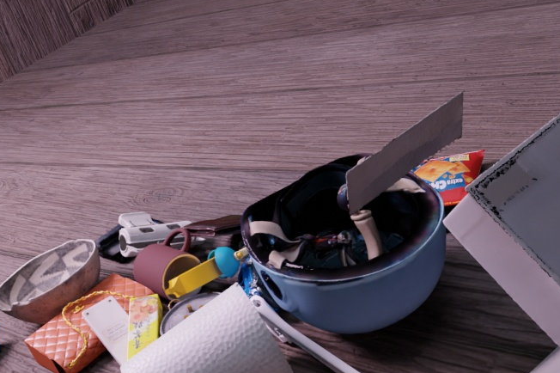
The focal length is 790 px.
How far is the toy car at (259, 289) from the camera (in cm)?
105.1
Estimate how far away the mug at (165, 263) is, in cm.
115.5
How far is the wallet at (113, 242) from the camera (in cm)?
136.9
